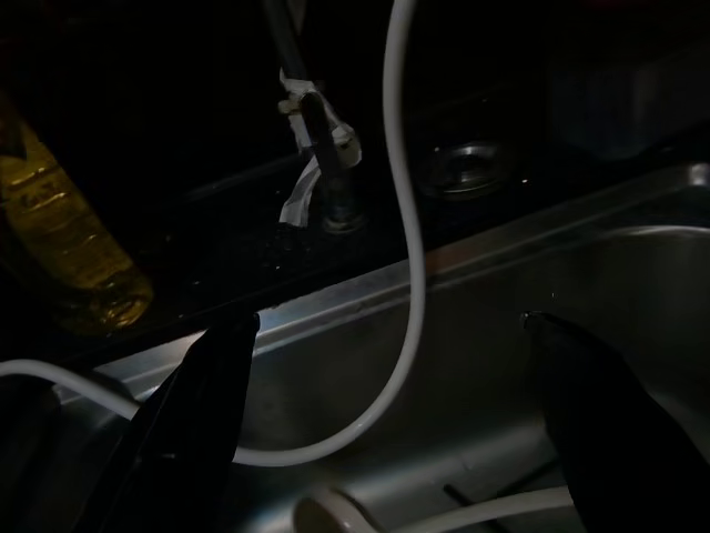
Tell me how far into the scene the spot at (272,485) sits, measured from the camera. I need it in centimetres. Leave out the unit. 39.3
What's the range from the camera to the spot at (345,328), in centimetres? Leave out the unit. 33.7
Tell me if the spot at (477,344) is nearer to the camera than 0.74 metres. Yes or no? yes
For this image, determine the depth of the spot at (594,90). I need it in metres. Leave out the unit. 0.323
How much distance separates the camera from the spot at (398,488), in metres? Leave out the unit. 0.401
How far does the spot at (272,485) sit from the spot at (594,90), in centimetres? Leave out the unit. 41.2
